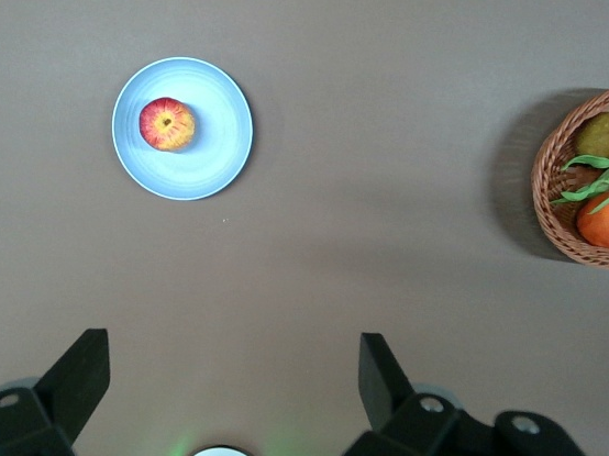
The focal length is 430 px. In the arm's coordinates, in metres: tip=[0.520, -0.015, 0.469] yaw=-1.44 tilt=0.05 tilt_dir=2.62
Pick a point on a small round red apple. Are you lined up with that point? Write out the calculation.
Small round red apple: pixel (166, 121)
Going straight down, the gripper lands at: (265, 197)
Error right in the image ≈ -0.128 m
Error up in the image ≈ 0.111 m
Image right, in the arm's axes = (cos(yaw), sin(yaw)) = (cos(-1.44), sin(-1.44)) = (0.130, -0.991)
Image up, in the arm's axes = (-sin(yaw), cos(yaw)) = (0.991, 0.130)
Move = error right × image right + error up × image up = -0.128 × (0.130, -0.991) + 0.111 × (0.991, 0.130) = (0.093, 0.141) m
Target = tip + move = (0.520, -0.015) + (0.093, 0.141) = (0.613, 0.126) m
Distance to move = √(0.093² + 0.141²) = 0.169 m
Lined up (within 0.02 m)? 0.169 ≥ 0.02, so no
